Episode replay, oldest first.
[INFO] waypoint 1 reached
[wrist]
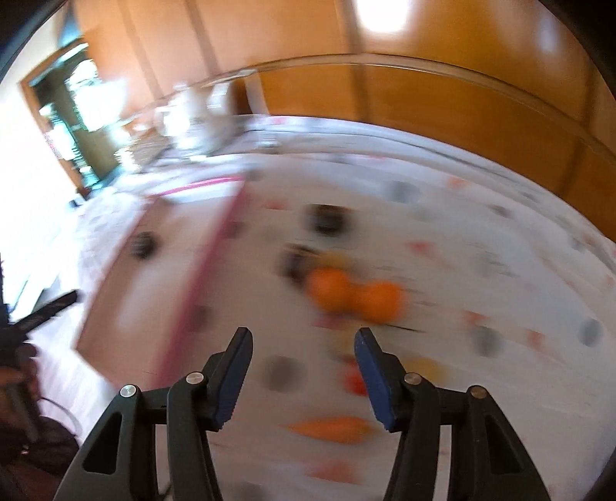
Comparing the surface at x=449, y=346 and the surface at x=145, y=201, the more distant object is the surface at x=145, y=201.
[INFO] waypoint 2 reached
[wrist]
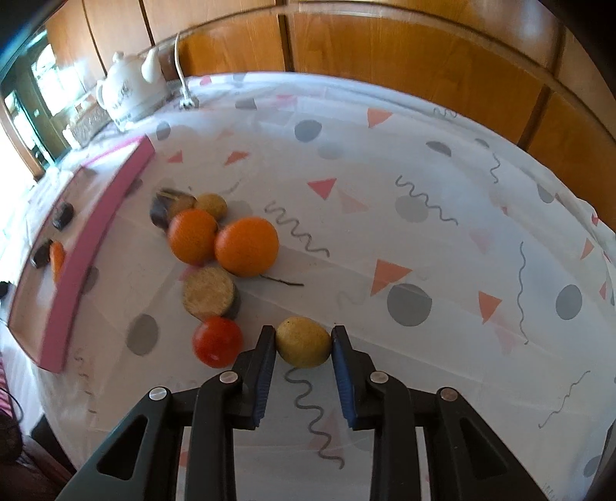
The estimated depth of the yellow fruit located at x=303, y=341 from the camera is 10.9 centimetres.
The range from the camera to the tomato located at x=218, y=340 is 11.8 centimetres.
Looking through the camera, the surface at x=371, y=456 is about 10.1 centimetres away.
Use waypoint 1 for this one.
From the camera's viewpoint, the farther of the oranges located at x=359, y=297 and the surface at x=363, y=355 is the oranges located at x=359, y=297.
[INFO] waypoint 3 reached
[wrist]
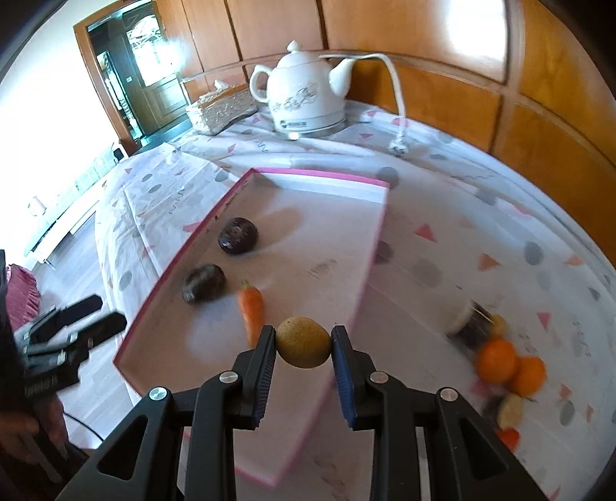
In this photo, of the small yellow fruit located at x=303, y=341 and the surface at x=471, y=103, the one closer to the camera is the small yellow fruit located at x=303, y=341.
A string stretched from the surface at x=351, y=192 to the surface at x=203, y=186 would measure 25.0 centimetres.
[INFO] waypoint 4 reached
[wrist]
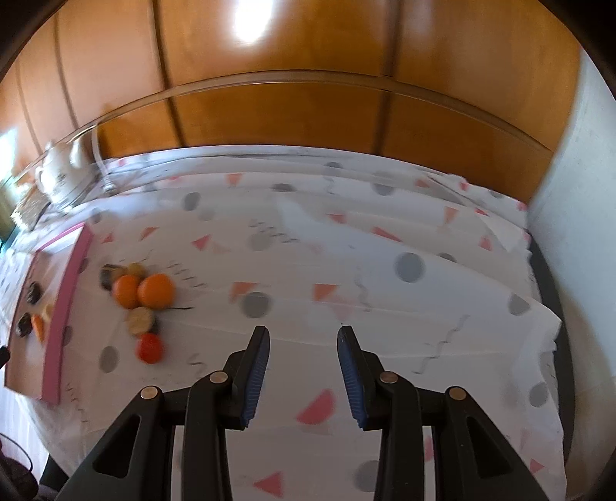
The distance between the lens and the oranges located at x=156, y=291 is 20.8 centimetres.
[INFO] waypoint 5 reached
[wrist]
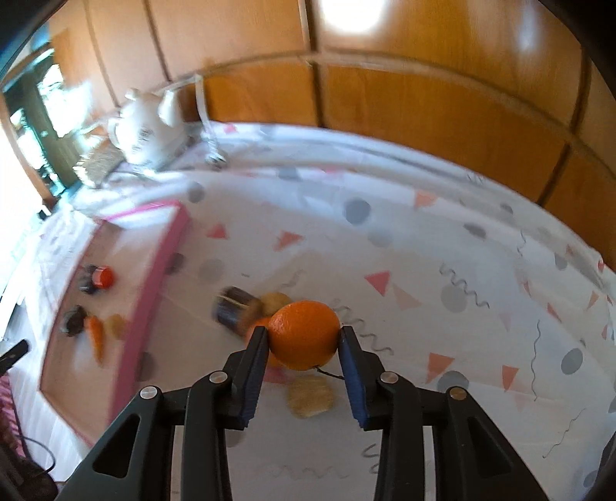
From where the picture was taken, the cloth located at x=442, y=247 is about 22.1 centimetres away.
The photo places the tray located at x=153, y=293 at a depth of 21.1 centimetres.
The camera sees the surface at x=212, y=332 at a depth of 19.9 centimetres.
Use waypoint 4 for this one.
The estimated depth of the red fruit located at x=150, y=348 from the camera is 18.1 centimetres.
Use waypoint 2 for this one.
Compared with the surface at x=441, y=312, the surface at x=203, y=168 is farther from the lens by 8.5 centimetres.
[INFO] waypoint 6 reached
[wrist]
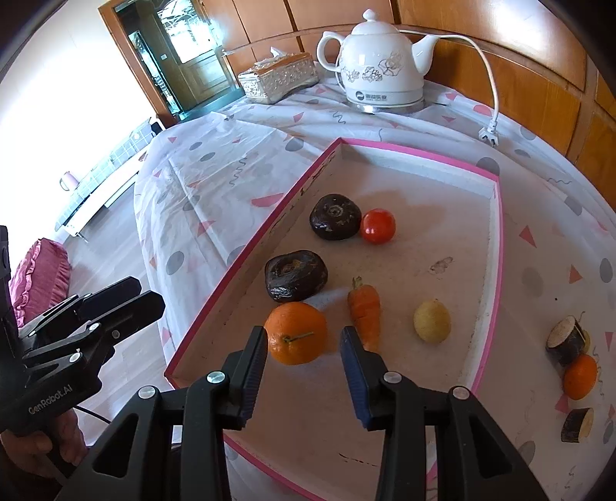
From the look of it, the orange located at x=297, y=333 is 13.4 centimetres from the camera.
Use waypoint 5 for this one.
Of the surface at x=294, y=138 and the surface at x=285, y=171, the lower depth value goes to the surface at x=285, y=171.
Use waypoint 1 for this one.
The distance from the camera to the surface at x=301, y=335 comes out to 19.9 centimetres.
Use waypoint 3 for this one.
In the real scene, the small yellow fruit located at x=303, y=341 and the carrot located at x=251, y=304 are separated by 9.5 centimetres, point to point.
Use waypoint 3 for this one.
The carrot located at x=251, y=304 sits 19.4 centimetres from the camera.
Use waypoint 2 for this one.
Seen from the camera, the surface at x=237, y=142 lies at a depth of 24.0 centimetres.
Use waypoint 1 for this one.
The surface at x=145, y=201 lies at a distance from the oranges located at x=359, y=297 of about 46.9 centimetres.
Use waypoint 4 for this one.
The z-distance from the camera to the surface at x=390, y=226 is 28.6 centimetres.
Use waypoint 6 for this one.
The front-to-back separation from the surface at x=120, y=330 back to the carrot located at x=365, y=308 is 5.1 centimetres.
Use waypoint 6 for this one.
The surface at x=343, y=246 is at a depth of 20.0 centimetres.
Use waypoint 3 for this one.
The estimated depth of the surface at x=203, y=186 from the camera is 36.2 centimetres.
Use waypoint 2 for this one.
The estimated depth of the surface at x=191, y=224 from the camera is 14.5 centimetres.
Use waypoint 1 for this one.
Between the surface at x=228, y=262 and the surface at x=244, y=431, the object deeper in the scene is the surface at x=228, y=262.
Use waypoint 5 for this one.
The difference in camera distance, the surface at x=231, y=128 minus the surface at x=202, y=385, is 31.6 centimetres.
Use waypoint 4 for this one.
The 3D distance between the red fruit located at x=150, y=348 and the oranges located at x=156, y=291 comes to 5.8 centimetres.
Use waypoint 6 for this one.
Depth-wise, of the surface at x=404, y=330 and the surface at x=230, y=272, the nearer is the surface at x=404, y=330.
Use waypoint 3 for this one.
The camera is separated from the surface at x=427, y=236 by 23.4 centimetres.
